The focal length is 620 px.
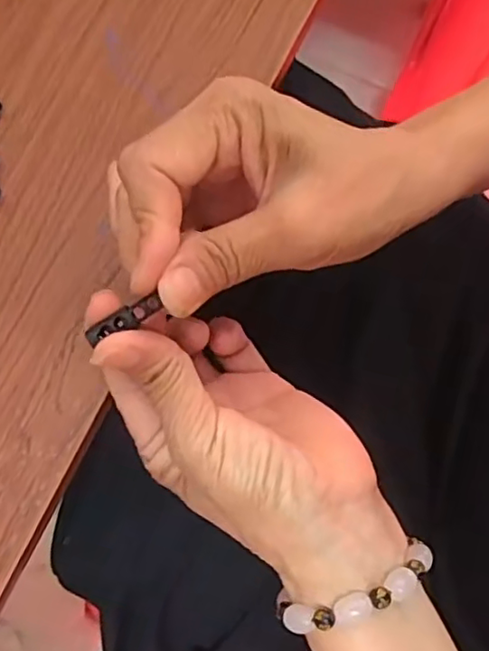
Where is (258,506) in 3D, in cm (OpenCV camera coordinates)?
(0.5, 6.4, 21.2)

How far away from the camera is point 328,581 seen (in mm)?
215

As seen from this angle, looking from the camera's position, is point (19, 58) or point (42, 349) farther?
point (19, 58)

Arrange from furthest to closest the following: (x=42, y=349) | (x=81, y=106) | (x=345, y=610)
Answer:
(x=81, y=106) → (x=42, y=349) → (x=345, y=610)

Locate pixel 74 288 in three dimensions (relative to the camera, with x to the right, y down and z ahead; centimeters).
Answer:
(-8.1, -1.7, 29.8)

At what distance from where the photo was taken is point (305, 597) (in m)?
0.219

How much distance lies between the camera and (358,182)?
22.5 cm

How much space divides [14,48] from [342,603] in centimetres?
31.6

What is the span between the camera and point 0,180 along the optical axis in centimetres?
31.2

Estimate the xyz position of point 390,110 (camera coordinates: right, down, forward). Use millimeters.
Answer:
(193, -282, 846)

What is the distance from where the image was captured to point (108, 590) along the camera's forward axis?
35.9cm

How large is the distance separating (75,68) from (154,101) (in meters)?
0.043

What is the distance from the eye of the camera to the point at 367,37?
3.234 ft

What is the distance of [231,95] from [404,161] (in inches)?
2.72

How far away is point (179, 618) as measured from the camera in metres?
0.357

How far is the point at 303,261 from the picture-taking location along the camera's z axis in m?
0.225

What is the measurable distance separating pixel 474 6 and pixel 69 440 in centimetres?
64.9

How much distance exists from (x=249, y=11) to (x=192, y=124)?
0.180 m

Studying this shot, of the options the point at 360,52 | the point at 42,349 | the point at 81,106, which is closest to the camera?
the point at 42,349

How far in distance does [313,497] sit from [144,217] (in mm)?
114

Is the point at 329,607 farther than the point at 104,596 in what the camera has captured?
No

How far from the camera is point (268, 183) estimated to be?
0.226 metres

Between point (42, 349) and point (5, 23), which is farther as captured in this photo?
point (5, 23)
